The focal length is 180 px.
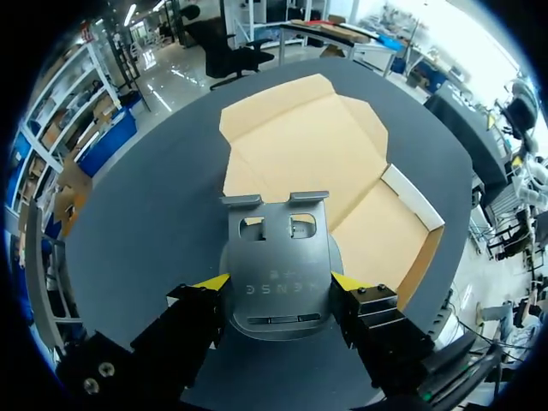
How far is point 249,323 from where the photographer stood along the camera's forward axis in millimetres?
97

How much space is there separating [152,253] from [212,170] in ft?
0.553

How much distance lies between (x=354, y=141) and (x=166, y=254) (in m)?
0.319

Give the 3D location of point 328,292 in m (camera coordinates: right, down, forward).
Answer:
(0.028, 0.049, 0.100)

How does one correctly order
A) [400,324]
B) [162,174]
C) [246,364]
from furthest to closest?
[162,174]
[246,364]
[400,324]

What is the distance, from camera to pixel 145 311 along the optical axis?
0.618 feet

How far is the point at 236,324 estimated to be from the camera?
10.0cm

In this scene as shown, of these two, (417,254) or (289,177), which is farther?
(417,254)

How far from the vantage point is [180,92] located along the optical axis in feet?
5.266

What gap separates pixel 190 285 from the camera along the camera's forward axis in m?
0.212

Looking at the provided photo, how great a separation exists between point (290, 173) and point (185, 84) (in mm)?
2573

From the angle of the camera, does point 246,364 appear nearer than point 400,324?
No

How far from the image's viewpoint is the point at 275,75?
1.350 ft

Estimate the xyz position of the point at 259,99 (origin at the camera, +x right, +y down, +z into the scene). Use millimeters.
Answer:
(-26, -127, 175)

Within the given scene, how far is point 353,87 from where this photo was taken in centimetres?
40.7

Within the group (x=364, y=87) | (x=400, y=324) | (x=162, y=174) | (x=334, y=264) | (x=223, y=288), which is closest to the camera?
(x=400, y=324)

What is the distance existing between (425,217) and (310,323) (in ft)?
0.919

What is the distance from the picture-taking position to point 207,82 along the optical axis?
5.447ft

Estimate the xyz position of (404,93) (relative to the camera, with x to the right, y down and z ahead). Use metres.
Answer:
(0.452, -0.436, 0.441)

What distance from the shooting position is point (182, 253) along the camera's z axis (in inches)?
8.94

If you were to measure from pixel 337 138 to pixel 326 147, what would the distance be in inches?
1.04

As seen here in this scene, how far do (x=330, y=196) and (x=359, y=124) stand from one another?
132 mm
